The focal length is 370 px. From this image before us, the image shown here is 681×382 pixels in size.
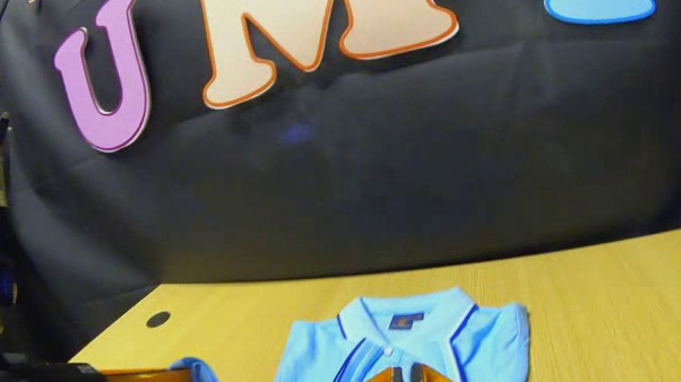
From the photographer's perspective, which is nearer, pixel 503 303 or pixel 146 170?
pixel 503 303

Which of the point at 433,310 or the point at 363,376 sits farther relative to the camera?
the point at 433,310

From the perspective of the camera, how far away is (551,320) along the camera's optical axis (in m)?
0.314

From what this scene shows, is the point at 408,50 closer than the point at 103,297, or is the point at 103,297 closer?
the point at 408,50

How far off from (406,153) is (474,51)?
0.170 meters

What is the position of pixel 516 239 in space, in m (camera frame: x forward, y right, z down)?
(0.455, 0.243, 0.075)

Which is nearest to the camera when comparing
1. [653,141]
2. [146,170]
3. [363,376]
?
[363,376]

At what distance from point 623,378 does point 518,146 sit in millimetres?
329

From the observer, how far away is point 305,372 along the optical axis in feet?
1.106

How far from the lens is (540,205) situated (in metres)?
0.429

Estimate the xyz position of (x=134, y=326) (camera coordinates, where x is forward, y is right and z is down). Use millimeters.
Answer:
(539, -392, 263)

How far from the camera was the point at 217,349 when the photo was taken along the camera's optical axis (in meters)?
0.427

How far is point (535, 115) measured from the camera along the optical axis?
1.280 ft

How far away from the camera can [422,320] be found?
0.382 metres

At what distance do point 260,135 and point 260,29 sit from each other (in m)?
0.164

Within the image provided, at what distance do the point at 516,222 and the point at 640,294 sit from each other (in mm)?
205

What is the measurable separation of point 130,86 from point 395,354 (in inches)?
21.82

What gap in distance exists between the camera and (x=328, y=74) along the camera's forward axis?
0.438m

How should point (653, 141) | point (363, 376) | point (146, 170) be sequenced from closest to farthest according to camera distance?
point (363, 376) < point (653, 141) < point (146, 170)

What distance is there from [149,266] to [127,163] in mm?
237

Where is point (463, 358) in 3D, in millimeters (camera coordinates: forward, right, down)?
(304, 115, 187)

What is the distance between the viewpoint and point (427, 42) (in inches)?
15.62

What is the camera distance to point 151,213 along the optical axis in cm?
56.6
